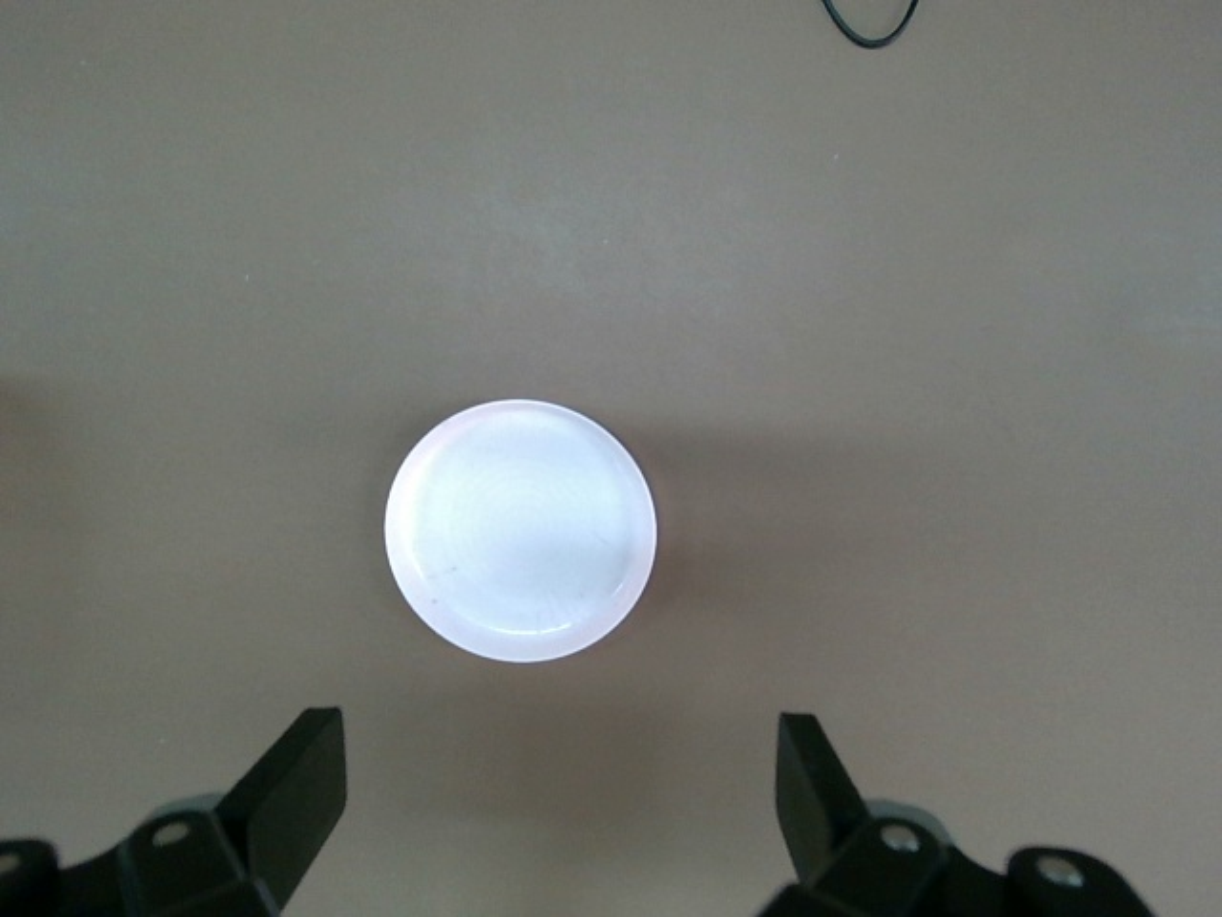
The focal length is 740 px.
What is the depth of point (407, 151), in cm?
47.5
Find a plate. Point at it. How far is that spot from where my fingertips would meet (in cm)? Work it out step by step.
Where the fingertips would meet: at (567, 730), depth ≈ 16.4 cm
Plate: at (520, 507), depth ≈ 51.6 cm
Forward = object depth - fingertip depth = 51.6 - 16.4 = 35.2 cm
Right of the fingertips ≈ -5.6 cm
Down from the fingertips ≈ -2.8 cm
Distance = √(forward² + right² + down²) = √(35.2² + (-5.6)² + (-2.8)²) = 35.8 cm
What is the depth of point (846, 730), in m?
0.548
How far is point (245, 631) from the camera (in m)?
0.532
